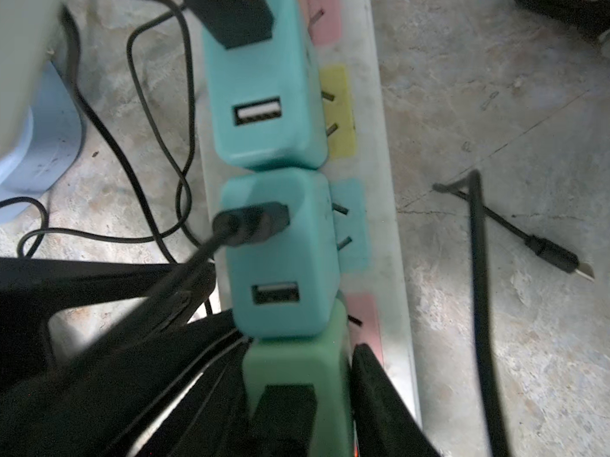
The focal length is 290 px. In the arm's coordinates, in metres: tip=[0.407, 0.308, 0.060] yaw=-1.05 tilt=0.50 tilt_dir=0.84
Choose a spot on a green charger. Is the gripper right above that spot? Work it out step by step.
Green charger: at (297, 368)
Where the gripper would land: (299, 361)
Gap right in the image ≈ 0.003 m
Gap up in the image ≈ 0.010 m (as if seen from straight overhead; perspective puts the point's pixel below the landing spot)
Image right, in the arm's axes = (cos(yaw), sin(yaw)) = (cos(-1.05), sin(-1.05)) = (0.498, -0.867)
Image up, in the arm's axes = (-sin(yaw), cos(yaw)) = (0.867, 0.498)
Move = gap right × image right + gap up × image up = 0.003 × (0.498, -0.867) + 0.010 × (0.867, 0.498) = (0.010, 0.002) m
Goal = tip + move = (0.407, 0.308) + (0.010, 0.002) = (0.417, 0.310) m
Distance to move = √(0.010² + 0.002²) = 0.010 m
Lined up (within 0.02 m)? 0.010 < 0.02, so yes
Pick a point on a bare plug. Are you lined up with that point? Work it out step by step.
Bare plug: at (548, 254)
Where the gripper would land: (299, 361)
Gap right in the image ≈ 0.102 m
Gap up in the image ≈ 0.028 m
Image right, in the arm's axes = (cos(yaw), sin(yaw)) = (cos(-1.05), sin(-1.05)) = (0.498, -0.867)
Image up, in the arm's axes = (-sin(yaw), cos(yaw)) = (0.867, 0.498)
Move = gap right × image right + gap up × image up = 0.102 × (0.498, -0.867) + 0.028 × (0.867, 0.498) = (0.075, -0.074) m
Goal = tip + move = (0.407, 0.308) + (0.075, -0.074) = (0.482, 0.234) m
Distance to move = √(0.075² + (-0.074)²) = 0.105 m
Lined up (within 0.02 m)? 0.105 ≥ 0.02, so no
